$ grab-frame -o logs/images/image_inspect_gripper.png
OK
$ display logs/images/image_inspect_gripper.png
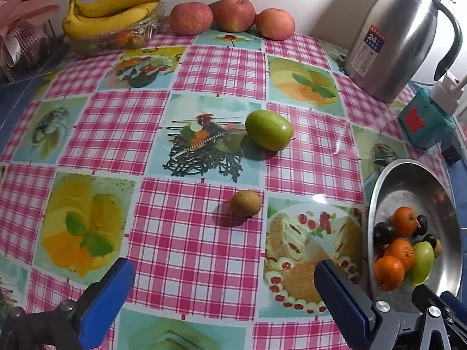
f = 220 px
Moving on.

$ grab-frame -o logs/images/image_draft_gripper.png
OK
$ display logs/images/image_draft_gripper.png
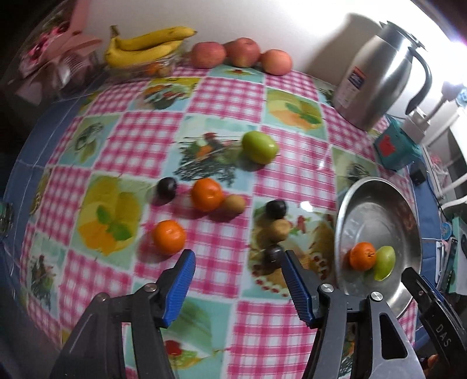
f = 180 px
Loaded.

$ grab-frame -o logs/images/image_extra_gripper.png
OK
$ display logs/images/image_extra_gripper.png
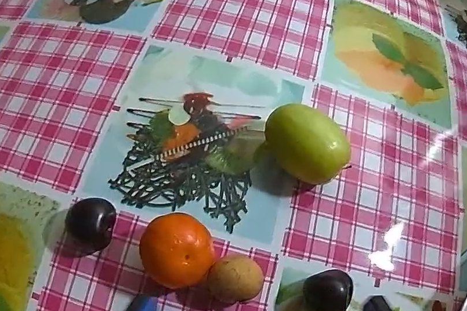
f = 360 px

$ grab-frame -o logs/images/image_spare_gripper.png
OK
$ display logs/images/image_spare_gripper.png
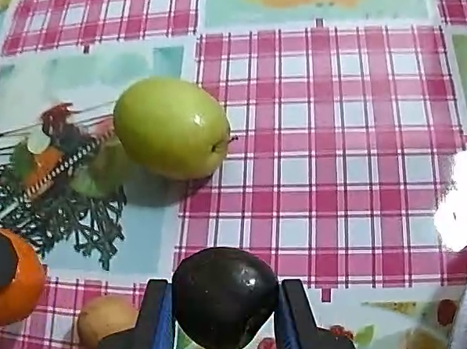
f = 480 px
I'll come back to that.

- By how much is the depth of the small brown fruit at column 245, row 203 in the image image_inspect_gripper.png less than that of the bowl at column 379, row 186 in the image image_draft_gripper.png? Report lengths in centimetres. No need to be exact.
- 4 cm.
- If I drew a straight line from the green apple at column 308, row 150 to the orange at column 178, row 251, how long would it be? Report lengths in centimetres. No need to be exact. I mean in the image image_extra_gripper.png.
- 8 cm.
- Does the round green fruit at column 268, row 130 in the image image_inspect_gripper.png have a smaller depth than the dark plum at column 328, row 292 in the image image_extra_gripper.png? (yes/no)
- No.
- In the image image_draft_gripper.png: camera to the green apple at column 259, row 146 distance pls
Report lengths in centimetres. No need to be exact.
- 20 cm.
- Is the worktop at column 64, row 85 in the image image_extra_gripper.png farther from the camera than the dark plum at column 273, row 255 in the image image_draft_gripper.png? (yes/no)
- Yes.
